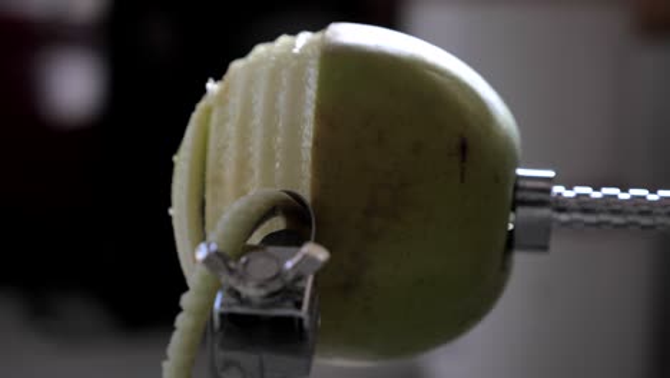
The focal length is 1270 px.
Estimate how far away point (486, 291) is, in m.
0.290
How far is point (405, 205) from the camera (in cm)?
27.8
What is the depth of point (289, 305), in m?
0.242
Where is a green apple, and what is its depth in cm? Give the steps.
Position in the image: (365, 178)
Endpoints: (234, 63), (497, 295)
Apparent span = √((497 - 234)² + (295 - 63)²) = 351 px
True span ≈ 7.8 cm
Distance = focal length · true span / apparent span = 1270 · 7.8 / 351 = 28.2 cm
